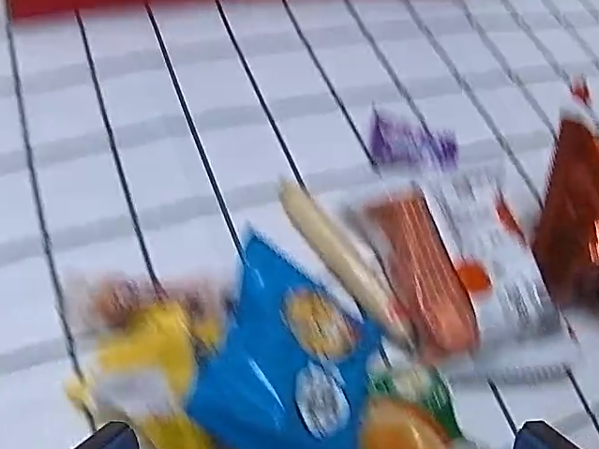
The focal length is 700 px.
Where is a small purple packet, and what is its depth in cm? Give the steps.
Location: (409, 141)
Edges: (364, 136), (458, 164)
Size in the image = sqrt((458 - 364)^2 + (164 - 136)^2) = 98 px
True size ≈ 4.7 cm
Distance from the camera = focal length * true size / size in the image = 700 * 4.7 / 98 = 33.6 cm
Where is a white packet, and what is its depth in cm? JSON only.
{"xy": [498, 247], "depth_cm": 27.5}
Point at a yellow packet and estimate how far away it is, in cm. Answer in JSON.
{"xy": [149, 380], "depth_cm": 21.0}
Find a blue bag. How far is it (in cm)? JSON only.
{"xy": [284, 380], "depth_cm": 21.1}
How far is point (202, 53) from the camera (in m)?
0.337
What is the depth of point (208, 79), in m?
0.328
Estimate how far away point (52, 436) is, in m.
0.225
